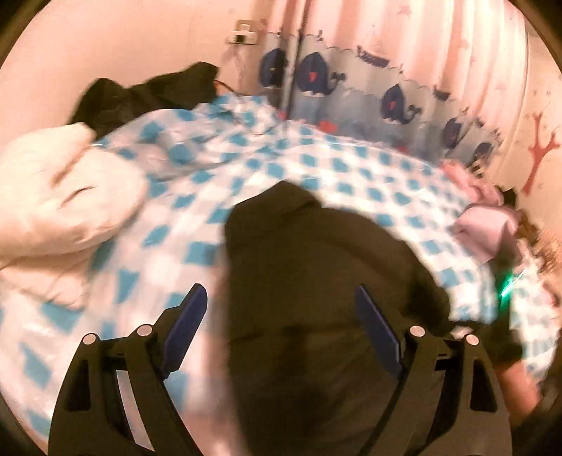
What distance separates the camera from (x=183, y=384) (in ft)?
0.602

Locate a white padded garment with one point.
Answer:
(60, 203)

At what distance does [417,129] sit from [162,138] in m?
1.247

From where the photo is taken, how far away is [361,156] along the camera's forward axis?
79.5cm

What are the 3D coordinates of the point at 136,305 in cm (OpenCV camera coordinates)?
(-18.8, 10.0, 22.9)

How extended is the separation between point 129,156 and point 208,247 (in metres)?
0.304

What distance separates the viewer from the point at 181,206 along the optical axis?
0.423 meters

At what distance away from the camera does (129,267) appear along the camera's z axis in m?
0.265

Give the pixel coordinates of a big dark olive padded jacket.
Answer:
(316,281)

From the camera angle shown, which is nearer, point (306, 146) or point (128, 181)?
point (128, 181)

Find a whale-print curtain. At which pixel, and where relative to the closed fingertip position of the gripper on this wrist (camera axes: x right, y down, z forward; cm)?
(386, 95), offset (56.4, -74.0, 72.8)

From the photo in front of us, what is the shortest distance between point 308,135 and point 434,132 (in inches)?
32.59

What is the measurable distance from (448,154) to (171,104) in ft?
4.993

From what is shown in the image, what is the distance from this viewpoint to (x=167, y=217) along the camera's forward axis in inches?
15.27

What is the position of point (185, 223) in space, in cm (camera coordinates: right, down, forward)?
(-18.1, -1.4, 39.6)

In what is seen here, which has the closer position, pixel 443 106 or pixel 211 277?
pixel 211 277

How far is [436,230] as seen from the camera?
57.5 cm

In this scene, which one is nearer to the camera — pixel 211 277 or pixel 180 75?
pixel 211 277

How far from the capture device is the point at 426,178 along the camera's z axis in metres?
0.788

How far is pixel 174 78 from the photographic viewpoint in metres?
0.486
